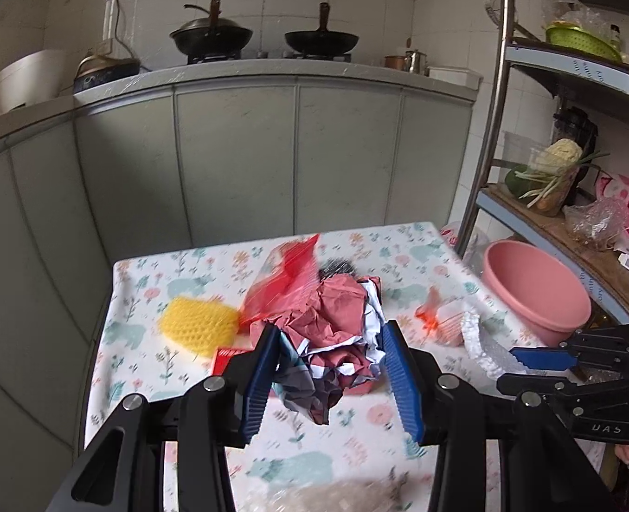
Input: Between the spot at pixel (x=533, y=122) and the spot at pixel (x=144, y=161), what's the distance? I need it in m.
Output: about 1.358 m
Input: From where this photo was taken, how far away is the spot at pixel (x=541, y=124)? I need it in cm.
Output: about 68.9 cm
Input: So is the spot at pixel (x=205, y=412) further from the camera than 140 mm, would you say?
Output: no
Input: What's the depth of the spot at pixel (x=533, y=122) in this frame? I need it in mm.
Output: about 717 mm
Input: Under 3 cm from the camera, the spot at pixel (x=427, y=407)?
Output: no
